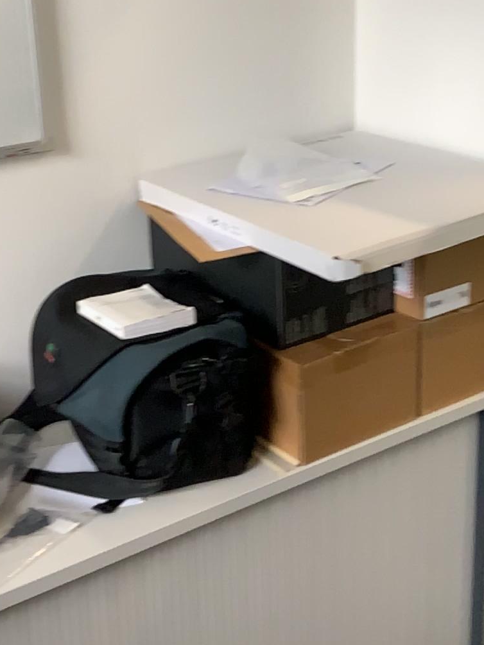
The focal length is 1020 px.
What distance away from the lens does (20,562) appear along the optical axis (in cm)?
140

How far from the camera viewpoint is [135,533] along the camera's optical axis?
4.87 ft

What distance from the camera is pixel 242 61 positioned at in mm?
1862

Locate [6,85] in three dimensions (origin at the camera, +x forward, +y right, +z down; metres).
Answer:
(1.58, -0.37, -0.37)

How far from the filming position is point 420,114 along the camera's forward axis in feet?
6.25

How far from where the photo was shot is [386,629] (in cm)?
189

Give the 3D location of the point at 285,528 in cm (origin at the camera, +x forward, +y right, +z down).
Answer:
(166, 7, 32)

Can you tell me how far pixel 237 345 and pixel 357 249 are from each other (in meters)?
0.23

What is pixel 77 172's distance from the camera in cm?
173

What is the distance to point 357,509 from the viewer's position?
5.74 feet

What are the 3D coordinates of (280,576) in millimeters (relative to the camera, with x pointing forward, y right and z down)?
(1690, 61, 403)

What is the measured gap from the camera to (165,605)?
156 centimetres

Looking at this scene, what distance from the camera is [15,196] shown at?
5.49 feet
